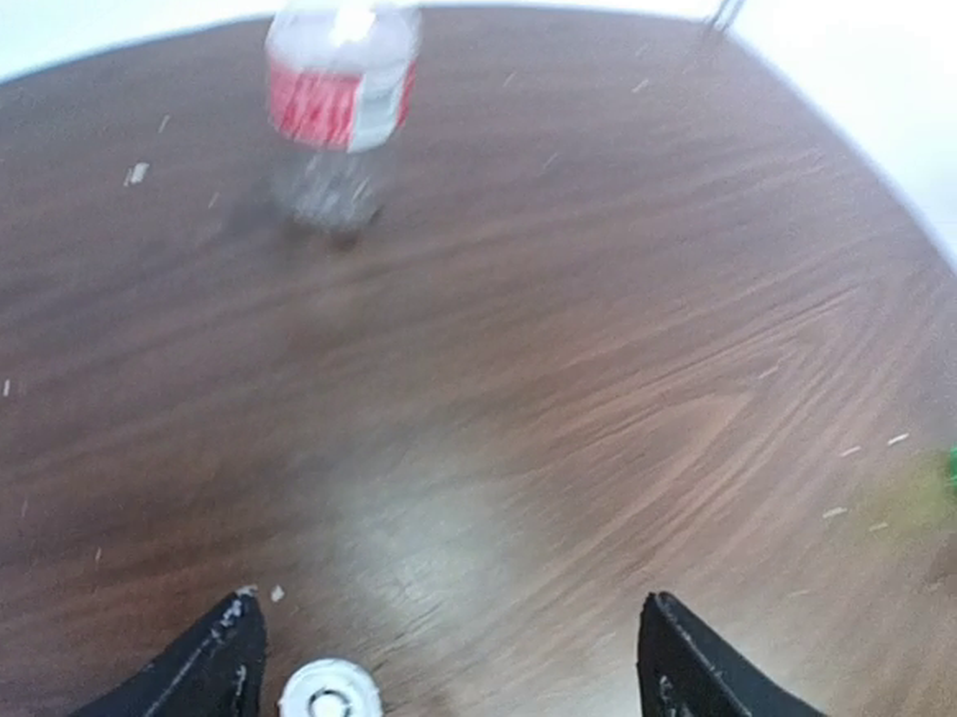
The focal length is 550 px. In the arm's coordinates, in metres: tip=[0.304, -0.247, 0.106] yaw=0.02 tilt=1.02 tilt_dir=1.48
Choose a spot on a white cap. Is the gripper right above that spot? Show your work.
White cap: at (327, 688)
Going straight down, the gripper lands at: (396, 643)
Gap right in the picture ≈ -0.023 m
Gap up in the picture ≈ -0.018 m
Picture right, in the arm's axes = (cos(yaw), sin(yaw)) = (cos(0.02), sin(0.02)) = (1.000, 0.020)
Picture up, in the arm's axes = (-sin(yaw), cos(yaw)) = (-0.020, 1.000)
Move = gap right × picture right + gap up × picture up = -0.023 × (1.000, 0.020) + (-0.018) × (-0.020, 1.000) = (-0.023, -0.018) m
Goal = tip + move = (0.304, -0.247) + (-0.023, -0.018) = (0.281, -0.265) m
Distance to move = √((-0.023)² + (-0.018)²) = 0.029 m
Lined up (within 0.02 m)? 0.029 ≥ 0.02, so no
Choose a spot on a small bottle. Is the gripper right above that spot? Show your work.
Small bottle: at (342, 45)
Going straight down, the gripper lands at: (396, 643)
Gap right in the picture ≈ -0.043 m
Gap up in the picture ≈ 0.183 m
Picture right, in the arm's axes = (cos(yaw), sin(yaw)) = (cos(0.02), sin(0.02)) = (1.000, 0.020)
Picture up, in the arm's axes = (-sin(yaw), cos(yaw)) = (-0.020, 1.000)
Move = gap right × picture right + gap up × picture up = -0.043 × (1.000, 0.020) + 0.183 × (-0.020, 1.000) = (-0.047, 0.182) m
Goal = tip + move = (0.304, -0.247) + (-0.047, 0.182) = (0.257, -0.065) m
Distance to move = √((-0.047)² + 0.182²) = 0.188 m
Lined up (within 0.02 m)? 0.188 ≥ 0.02, so no
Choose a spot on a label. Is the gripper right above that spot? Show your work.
Label: at (320, 109)
Going straight down, the gripper lands at: (396, 643)
Gap right in the picture ≈ -0.048 m
Gap up in the picture ≈ 0.177 m
Picture right, in the arm's axes = (cos(yaw), sin(yaw)) = (cos(0.02), sin(0.02)) = (1.000, 0.020)
Picture up, in the arm's axes = (-sin(yaw), cos(yaw)) = (-0.020, 1.000)
Move = gap right × picture right + gap up × picture up = -0.048 × (1.000, 0.020) + 0.177 × (-0.020, 1.000) = (-0.052, 0.176) m
Goal = tip + move = (0.304, -0.247) + (-0.052, 0.176) = (0.252, -0.071) m
Distance to move = √((-0.052)² + 0.176²) = 0.184 m
Lined up (within 0.02 m)? 0.184 ≥ 0.02, so no
